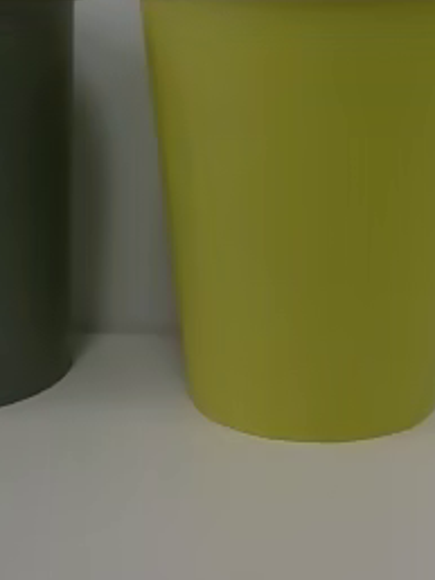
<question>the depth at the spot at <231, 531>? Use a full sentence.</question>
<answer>The spot at <231, 531> is at a depth of 15.6 inches.</answer>
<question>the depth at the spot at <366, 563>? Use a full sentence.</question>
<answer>The spot at <366, 563> is at a depth of 14.5 inches.</answer>
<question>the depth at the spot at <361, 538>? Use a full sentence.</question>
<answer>The spot at <361, 538> is at a depth of 15.3 inches.</answer>
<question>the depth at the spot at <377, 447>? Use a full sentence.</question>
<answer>The spot at <377, 447> is at a depth of 18.8 inches.</answer>
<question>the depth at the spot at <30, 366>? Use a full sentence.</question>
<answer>The spot at <30, 366> is at a depth of 21.7 inches.</answer>
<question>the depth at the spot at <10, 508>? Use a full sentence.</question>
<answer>The spot at <10, 508> is at a depth of 16.5 inches.</answer>
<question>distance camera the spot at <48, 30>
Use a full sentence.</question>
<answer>The spot at <48, 30> has a depth from the camera of 19.7 inches.</answer>
